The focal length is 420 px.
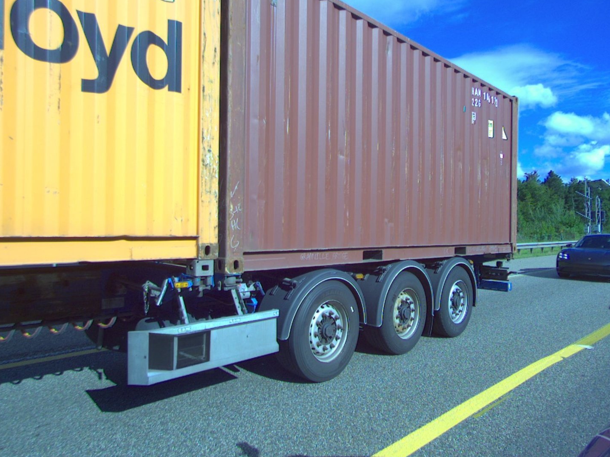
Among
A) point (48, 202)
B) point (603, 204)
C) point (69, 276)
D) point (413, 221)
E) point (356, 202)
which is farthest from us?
point (603, 204)

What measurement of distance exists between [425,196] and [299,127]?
225 cm

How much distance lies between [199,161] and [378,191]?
2.25 metres

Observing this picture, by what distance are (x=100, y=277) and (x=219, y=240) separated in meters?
1.22

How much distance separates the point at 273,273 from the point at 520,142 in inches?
212

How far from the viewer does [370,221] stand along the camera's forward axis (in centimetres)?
462

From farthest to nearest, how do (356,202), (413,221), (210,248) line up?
(413,221) > (356,202) > (210,248)

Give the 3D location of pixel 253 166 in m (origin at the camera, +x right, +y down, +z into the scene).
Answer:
(-0.43, -0.50, 3.52)

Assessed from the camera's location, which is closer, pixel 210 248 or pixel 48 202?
pixel 48 202

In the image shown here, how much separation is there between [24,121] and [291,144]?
209 cm

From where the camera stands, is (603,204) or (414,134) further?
(603,204)

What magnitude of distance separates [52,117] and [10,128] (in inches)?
9.4

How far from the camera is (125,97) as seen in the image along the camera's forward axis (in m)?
2.71

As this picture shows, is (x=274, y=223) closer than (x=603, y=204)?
Yes

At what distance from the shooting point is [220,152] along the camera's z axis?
11.5ft

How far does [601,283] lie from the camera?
40.5ft

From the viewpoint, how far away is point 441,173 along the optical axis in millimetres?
5659

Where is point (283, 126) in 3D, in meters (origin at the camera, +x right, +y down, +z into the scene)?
(-0.19, -0.87, 3.72)

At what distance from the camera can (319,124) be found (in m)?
3.96

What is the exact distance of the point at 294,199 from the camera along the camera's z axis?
383 cm

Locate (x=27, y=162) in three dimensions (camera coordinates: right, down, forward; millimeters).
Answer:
(-1604, -367, 2321)

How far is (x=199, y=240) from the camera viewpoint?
10.3ft

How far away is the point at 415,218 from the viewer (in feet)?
17.4
